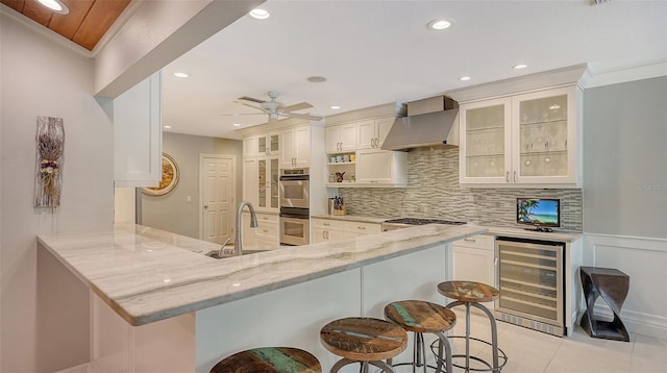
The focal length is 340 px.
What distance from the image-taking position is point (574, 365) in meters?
2.53

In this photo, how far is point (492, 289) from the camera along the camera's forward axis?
2.04 m

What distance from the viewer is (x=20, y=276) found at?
6.81ft

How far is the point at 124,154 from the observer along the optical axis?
2512 millimetres

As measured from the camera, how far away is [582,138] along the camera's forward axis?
332 centimetres

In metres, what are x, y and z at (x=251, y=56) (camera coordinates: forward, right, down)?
(2.71, -0.66, -1.04)

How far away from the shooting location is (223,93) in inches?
148

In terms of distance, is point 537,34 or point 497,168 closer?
point 537,34

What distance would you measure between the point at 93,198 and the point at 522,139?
3.76 metres

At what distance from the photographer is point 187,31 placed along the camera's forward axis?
4.36 ft

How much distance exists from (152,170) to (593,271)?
3.93 m

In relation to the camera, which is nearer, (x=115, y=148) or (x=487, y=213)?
(x=115, y=148)

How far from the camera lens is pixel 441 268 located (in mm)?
2414

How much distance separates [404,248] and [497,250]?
2.14 meters

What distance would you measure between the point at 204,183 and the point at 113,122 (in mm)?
4774

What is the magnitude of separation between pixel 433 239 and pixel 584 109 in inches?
102

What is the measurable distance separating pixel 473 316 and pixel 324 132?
3.24 meters

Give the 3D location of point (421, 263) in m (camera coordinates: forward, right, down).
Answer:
(2.21, 0.58, 0.50)

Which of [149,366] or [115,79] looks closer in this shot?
[149,366]

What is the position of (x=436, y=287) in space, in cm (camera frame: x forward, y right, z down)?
(235, 72, 70)

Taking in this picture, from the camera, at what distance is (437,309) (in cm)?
175

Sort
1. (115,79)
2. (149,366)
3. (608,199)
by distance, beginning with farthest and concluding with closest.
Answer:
1. (608,199)
2. (115,79)
3. (149,366)

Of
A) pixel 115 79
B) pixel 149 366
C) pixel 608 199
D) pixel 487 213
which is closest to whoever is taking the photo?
pixel 149 366
